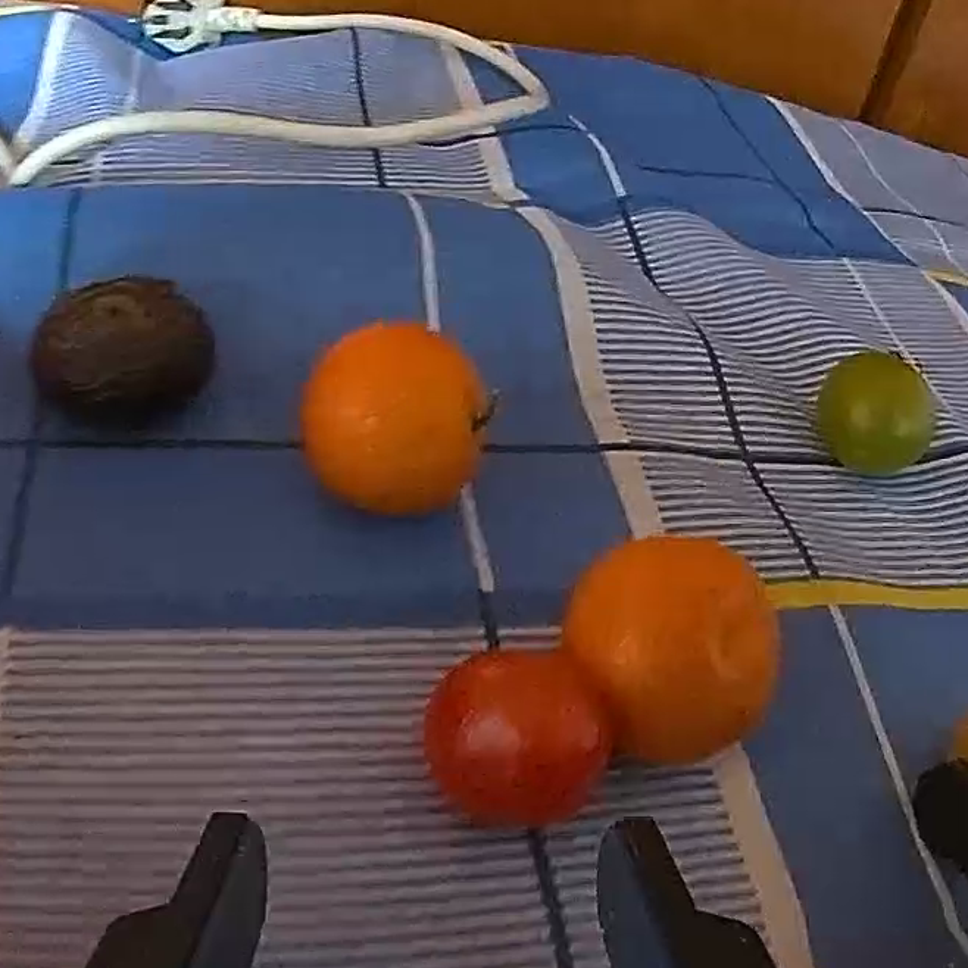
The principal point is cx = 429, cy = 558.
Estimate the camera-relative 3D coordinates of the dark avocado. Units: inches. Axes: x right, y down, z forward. (-2.6, -2.2, 7.2)
